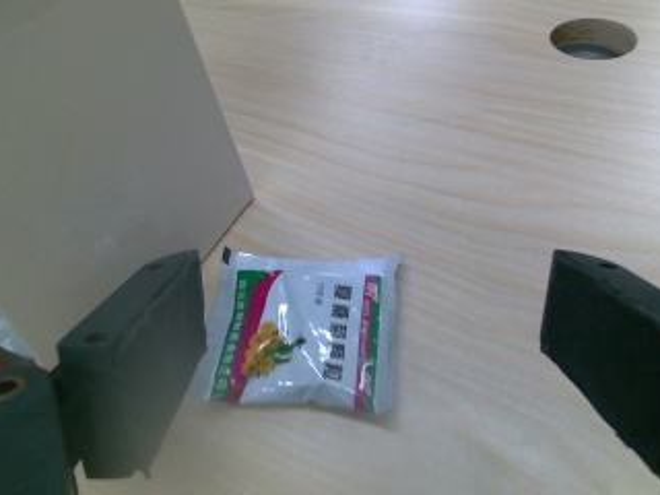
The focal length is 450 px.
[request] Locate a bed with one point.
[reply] I don't see any bed in this image.
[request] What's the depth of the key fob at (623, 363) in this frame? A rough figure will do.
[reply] I can't find the key fob in this picture.
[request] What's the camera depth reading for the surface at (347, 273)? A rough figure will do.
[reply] Estimated at 0.19 m.
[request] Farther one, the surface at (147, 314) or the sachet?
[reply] The sachet is the more distant one.
